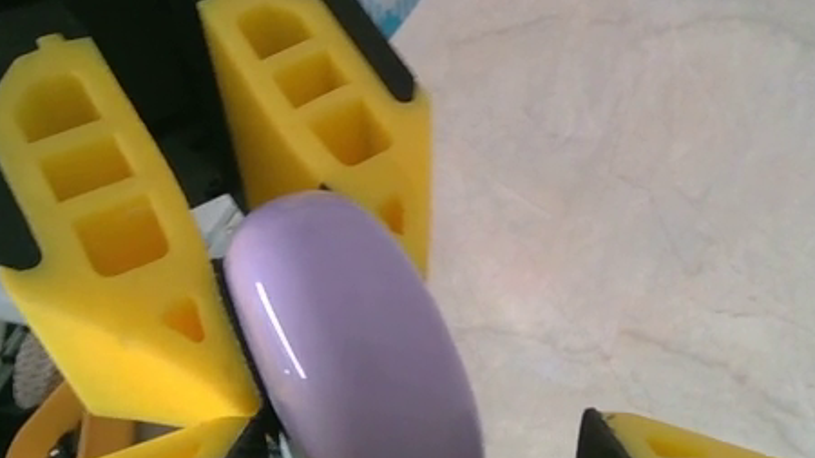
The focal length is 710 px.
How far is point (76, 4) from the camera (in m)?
0.127
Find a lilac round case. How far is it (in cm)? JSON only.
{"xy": [355, 357], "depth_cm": 8.3}
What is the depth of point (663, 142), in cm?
43.3
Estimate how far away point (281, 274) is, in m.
0.086
